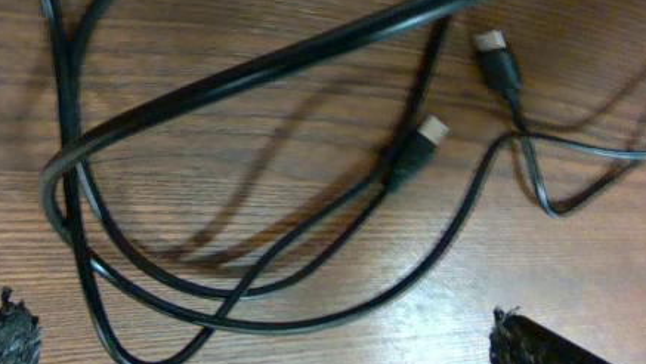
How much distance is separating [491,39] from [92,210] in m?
0.137

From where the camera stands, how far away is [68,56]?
0.365 feet

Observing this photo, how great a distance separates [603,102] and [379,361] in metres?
0.140

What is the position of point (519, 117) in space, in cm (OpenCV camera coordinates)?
(7.2, -2.4, 18.4)

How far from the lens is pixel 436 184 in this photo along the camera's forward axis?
178mm

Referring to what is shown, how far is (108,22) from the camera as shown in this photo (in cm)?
11.4

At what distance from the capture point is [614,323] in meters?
0.259

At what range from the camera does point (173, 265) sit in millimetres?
140

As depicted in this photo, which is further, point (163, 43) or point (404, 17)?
point (163, 43)

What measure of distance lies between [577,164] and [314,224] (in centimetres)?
12.3

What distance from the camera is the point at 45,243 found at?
12.1 cm

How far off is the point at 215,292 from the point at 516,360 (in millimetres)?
87

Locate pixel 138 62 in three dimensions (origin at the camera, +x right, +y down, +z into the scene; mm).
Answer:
(-48, -31, 120)

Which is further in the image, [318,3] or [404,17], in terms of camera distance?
[318,3]

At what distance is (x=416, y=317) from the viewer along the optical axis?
193 millimetres

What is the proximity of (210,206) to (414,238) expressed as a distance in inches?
3.11

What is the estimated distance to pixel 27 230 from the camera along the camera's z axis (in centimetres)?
11.8

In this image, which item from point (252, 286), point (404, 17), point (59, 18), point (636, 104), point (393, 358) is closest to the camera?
point (404, 17)

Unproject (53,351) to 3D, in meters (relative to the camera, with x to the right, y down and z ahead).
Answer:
(-0.077, 0.048, 0.131)

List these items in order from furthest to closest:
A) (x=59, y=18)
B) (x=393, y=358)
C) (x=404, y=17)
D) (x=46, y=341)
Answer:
1. (x=393, y=358)
2. (x=46, y=341)
3. (x=59, y=18)
4. (x=404, y=17)

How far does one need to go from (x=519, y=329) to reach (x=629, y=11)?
0.536 feet

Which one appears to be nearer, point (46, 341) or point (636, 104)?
point (46, 341)

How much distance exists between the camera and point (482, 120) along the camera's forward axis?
0.180m
